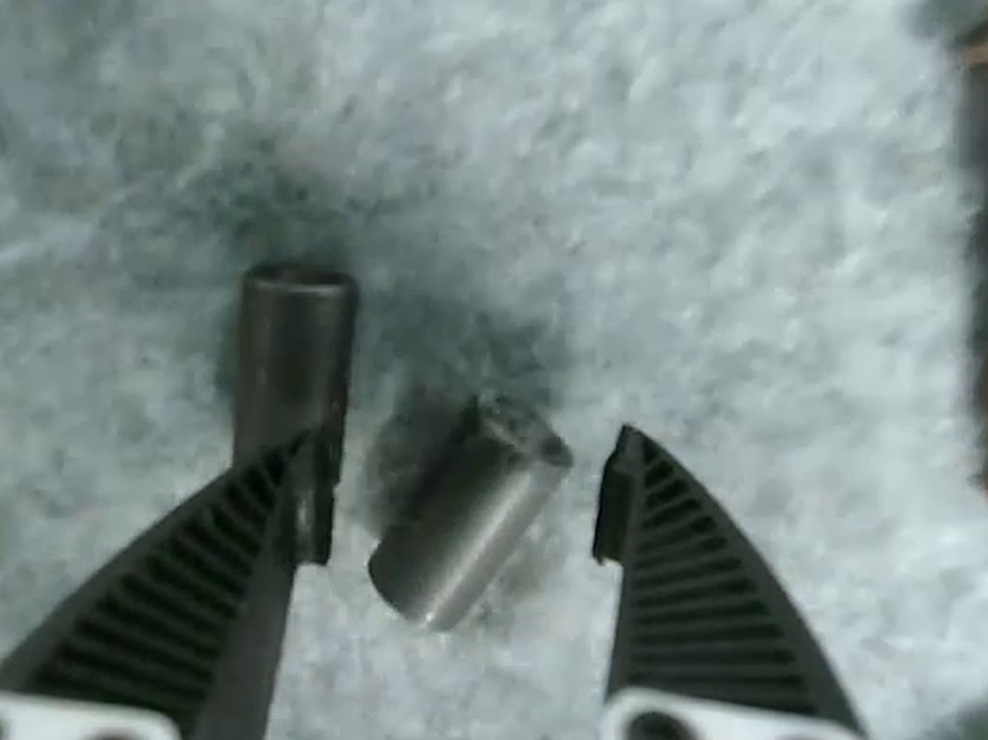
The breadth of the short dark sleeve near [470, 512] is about 1.7 cm.
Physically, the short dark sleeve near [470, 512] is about 3.6 cm in length.
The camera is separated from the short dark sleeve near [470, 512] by 12.6 cm.
